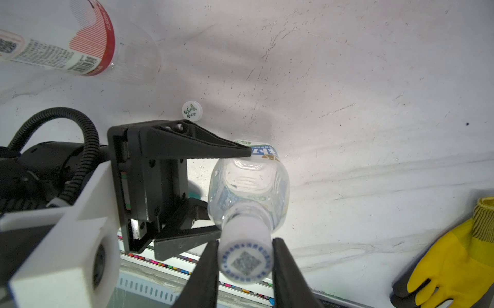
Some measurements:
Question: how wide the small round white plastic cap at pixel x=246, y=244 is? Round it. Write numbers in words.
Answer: Three centimetres.

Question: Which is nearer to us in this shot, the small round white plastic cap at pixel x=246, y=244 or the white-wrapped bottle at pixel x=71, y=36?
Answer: The small round white plastic cap.

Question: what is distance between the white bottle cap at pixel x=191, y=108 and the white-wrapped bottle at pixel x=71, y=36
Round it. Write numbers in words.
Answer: Fourteen centimetres.

